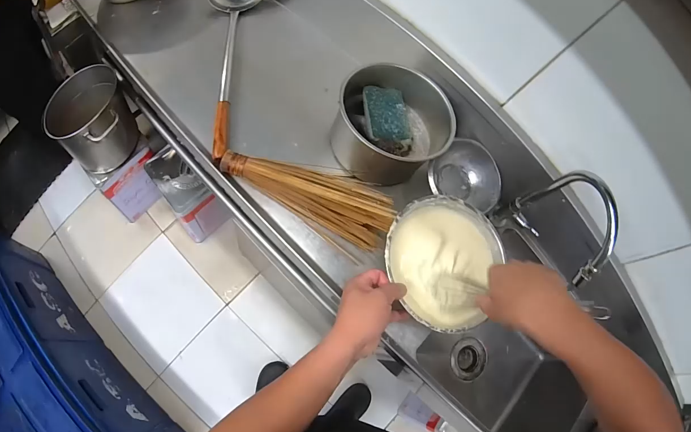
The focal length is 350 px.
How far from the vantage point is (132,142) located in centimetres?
96.0

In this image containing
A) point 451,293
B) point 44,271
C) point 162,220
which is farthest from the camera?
point 162,220

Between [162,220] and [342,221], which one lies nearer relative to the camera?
[342,221]

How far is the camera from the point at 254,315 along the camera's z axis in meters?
1.226

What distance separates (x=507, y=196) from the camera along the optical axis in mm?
622

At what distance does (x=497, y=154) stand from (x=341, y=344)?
45.4cm

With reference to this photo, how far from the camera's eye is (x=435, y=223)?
546 mm

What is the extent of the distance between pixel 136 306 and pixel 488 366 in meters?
1.229

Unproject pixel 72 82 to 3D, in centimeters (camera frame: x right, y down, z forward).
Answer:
(-77.4, -41.4, 71.2)

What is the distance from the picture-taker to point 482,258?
551 millimetres

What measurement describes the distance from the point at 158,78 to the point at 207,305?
864 millimetres

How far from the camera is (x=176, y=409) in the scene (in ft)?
3.481

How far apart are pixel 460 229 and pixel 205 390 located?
3.656ft

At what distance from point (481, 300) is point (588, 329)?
0.507ft

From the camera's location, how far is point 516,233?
664 mm

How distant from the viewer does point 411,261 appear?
523 mm

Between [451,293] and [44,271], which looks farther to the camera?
[44,271]

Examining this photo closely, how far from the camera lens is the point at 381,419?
4.038ft

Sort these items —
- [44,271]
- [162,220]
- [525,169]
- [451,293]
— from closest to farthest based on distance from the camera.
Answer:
[451,293] → [525,169] → [44,271] → [162,220]

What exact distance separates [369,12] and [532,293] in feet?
2.046

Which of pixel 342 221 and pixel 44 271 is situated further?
pixel 44 271

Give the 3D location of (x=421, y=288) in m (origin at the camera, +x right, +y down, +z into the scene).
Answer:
(0.116, 0.109, 0.516)

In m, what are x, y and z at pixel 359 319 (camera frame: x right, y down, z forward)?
(0.016, 0.122, 0.397)
